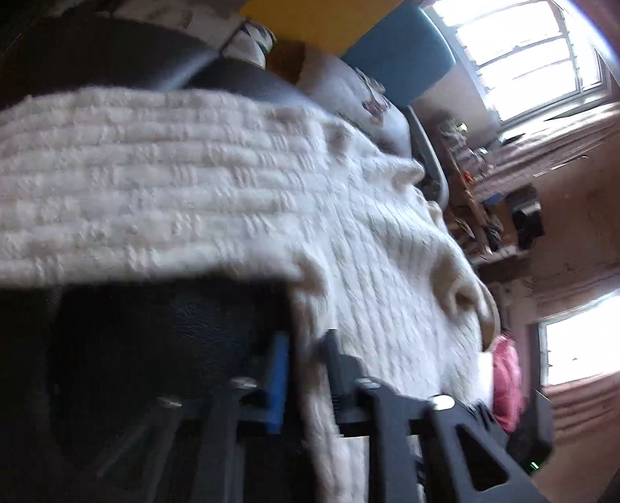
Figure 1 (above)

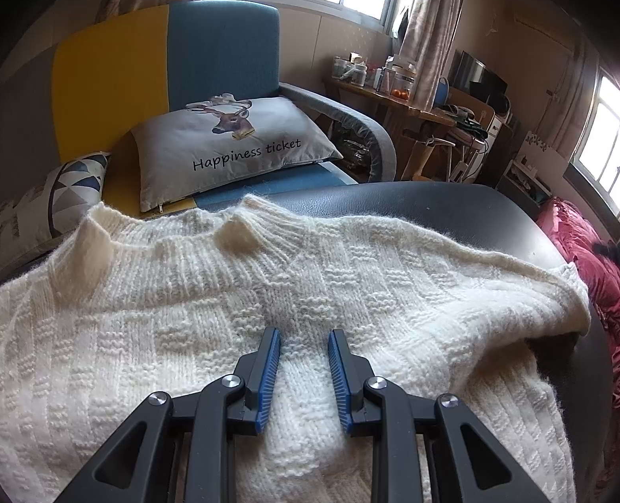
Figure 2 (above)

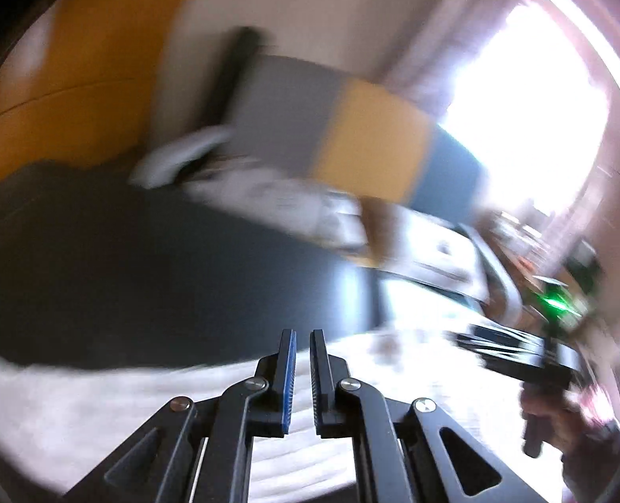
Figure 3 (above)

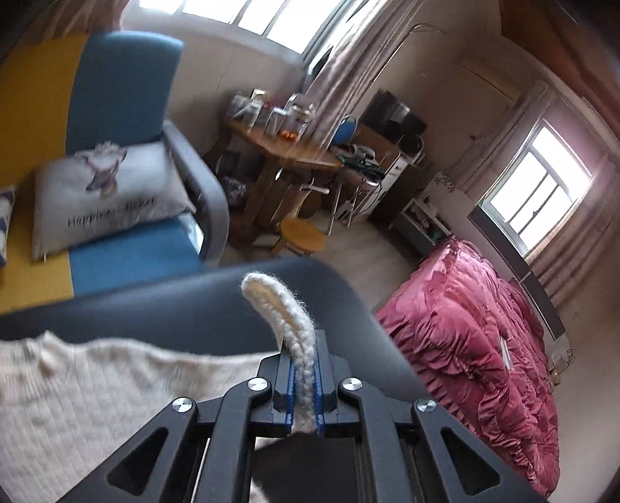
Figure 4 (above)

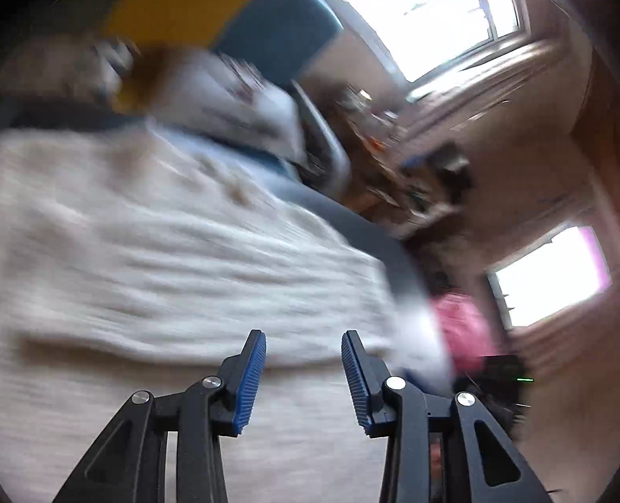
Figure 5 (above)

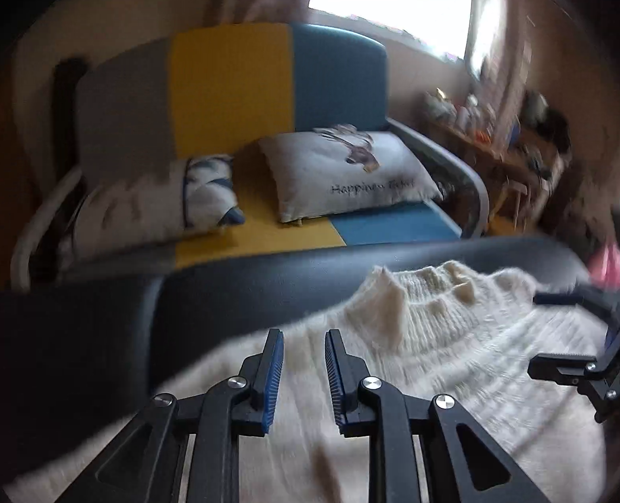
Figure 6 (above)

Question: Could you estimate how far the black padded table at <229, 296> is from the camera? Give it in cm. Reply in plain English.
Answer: From where the picture was taken, the black padded table at <229, 296> is about 20.6 cm away.

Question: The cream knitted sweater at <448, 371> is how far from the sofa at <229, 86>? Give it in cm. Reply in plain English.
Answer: A string stretched from the sofa at <229, 86> to the cream knitted sweater at <448, 371> would measure 81.9 cm.

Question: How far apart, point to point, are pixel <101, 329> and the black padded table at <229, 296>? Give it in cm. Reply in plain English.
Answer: The black padded table at <229, 296> lies at a distance from pixel <101, 329> of about 14.0 cm.

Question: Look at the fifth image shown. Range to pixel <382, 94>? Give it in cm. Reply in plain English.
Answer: The range from the camera to pixel <382, 94> is 128.8 cm.

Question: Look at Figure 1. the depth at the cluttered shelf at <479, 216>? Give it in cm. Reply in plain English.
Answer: The distance between the lens and the cluttered shelf at <479, 216> is 119.2 cm.

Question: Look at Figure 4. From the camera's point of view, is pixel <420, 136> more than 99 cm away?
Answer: Yes

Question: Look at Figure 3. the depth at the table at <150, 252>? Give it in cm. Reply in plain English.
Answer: The table at <150, 252> is at a depth of 22.4 cm.

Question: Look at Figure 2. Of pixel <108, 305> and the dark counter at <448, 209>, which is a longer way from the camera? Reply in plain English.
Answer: Comparing the dark counter at <448, 209> and pixel <108, 305>, the more distant object is the dark counter at <448, 209>.

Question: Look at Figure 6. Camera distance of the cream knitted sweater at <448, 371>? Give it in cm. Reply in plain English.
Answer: The distance from the camera to the cream knitted sweater at <448, 371> is 14.4 cm.

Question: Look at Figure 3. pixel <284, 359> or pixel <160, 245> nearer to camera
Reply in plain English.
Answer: In the depth comparison of pixel <284, 359> and pixel <160, 245>, the closer one is pixel <284, 359>.

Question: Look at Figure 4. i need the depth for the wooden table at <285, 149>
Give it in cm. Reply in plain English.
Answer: From the lens, the wooden table at <285, 149> is about 101.2 cm away.

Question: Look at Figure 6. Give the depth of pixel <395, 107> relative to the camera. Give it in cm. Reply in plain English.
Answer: The distance from the camera to pixel <395, 107> is 105.2 cm.

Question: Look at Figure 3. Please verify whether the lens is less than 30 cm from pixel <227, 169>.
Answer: No

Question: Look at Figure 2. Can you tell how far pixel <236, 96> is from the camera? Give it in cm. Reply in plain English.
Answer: Pixel <236, 96> has a depth from the camera of 64.5 cm.

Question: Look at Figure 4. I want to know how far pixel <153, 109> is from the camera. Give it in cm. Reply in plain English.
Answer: Along the camera's viewing axis, pixel <153, 109> is 61.9 cm out.

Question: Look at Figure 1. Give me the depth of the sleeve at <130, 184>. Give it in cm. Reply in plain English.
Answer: The distance between the lens and the sleeve at <130, 184> is 9.5 cm.

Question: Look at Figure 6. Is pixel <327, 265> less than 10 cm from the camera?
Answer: No

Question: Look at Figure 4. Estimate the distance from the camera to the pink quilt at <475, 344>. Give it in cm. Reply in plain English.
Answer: The pink quilt at <475, 344> sits 66.7 cm from the camera.

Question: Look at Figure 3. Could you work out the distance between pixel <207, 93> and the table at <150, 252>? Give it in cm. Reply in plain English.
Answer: The distance from pixel <207, 93> to the table at <150, 252> is 89.4 cm.

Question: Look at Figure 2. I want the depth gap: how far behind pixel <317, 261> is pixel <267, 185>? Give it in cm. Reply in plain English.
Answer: The extra depth of pixel <267, 185> over pixel <317, 261> is 41.8 cm.

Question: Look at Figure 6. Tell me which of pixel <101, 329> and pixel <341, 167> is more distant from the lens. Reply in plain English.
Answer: Measured from the camera, the farther of pixel <101, 329> and pixel <341, 167> is pixel <341, 167>.

